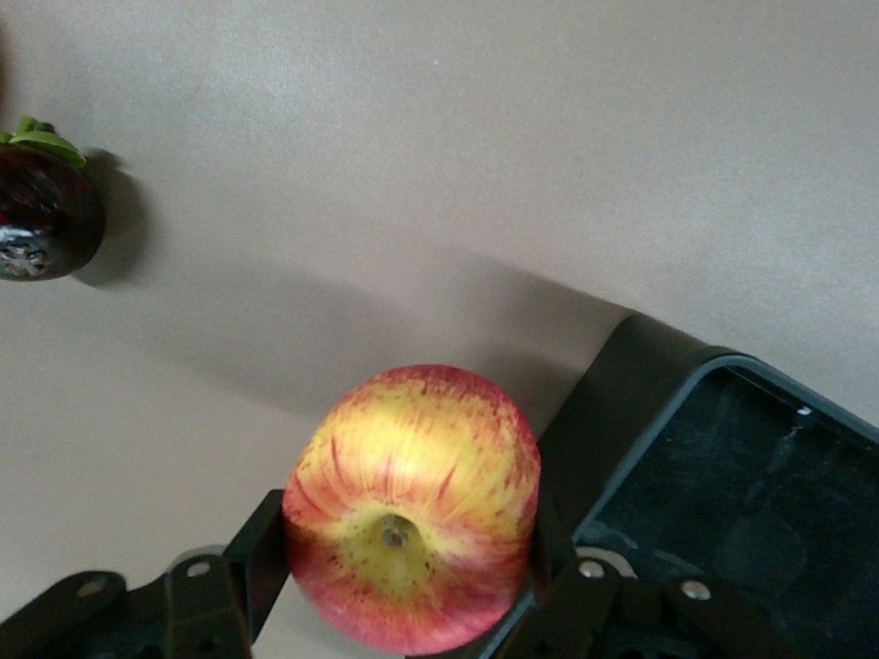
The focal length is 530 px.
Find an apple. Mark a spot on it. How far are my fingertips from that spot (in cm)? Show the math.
Where the fingertips would meet: at (410, 536), depth ≈ 16.4 cm
Apple: at (412, 501), depth ≈ 12.4 cm
Ahead = object depth - fingertip depth = 12.4 - 16.4 = -4.0 cm
Right of the fingertips ≈ 0.3 cm
Down from the fingertips ≈ -2.4 cm
Straight-line distance = √(ahead² + right² + down²) = √((-4.0)² + 0.3² + (-2.4)²) = 4.7 cm
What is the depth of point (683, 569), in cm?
28.1
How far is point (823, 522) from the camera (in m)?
0.269
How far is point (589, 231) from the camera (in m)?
0.243
